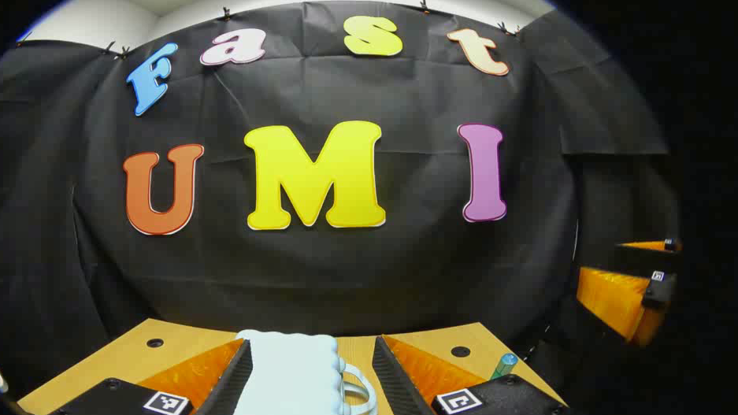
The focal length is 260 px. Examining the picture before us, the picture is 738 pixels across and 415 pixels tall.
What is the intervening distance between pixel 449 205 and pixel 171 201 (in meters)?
0.745

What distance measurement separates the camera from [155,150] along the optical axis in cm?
52.9

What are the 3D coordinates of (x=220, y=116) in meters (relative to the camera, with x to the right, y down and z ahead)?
(-0.390, -0.302, 0.570)

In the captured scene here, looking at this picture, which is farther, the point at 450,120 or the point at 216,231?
the point at 450,120

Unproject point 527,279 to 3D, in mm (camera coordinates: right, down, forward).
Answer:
(516, 227, 656)

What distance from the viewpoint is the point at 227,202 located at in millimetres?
559

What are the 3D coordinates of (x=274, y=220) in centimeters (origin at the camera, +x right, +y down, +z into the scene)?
(-22.3, 3.2, 56.8)

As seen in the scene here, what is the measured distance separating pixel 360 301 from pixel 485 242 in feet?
1.277

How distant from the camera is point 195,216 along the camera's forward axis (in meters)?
0.547

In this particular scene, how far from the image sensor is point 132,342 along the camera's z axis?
0.360 m

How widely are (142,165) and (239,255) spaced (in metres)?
0.454

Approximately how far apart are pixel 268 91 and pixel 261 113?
8.2 cm

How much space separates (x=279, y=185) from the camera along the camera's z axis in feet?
1.887

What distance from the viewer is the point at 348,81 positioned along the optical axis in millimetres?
612

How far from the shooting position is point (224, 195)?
55.8cm

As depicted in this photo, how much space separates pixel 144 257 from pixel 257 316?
0.406 meters

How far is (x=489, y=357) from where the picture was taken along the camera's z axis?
48.1 centimetres

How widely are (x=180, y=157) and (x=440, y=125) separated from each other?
714 millimetres

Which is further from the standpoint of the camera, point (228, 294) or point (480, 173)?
point (480, 173)

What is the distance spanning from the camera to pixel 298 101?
594 millimetres
